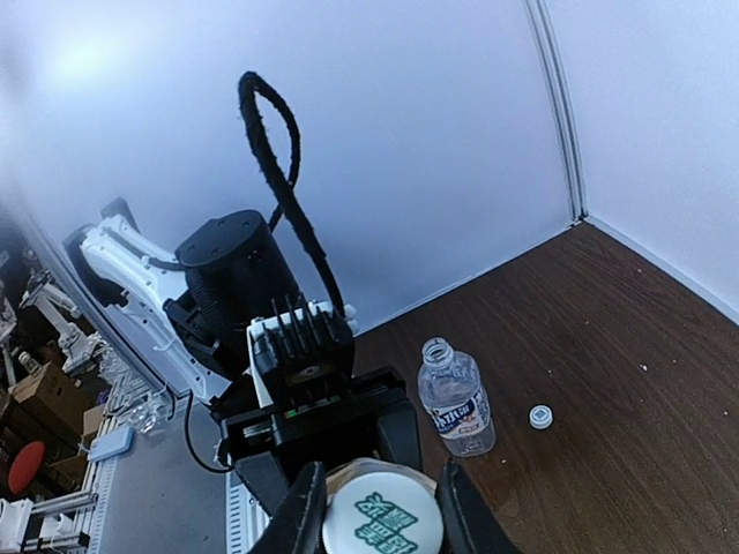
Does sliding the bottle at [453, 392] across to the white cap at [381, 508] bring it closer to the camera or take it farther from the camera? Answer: closer
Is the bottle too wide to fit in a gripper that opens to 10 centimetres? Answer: nope
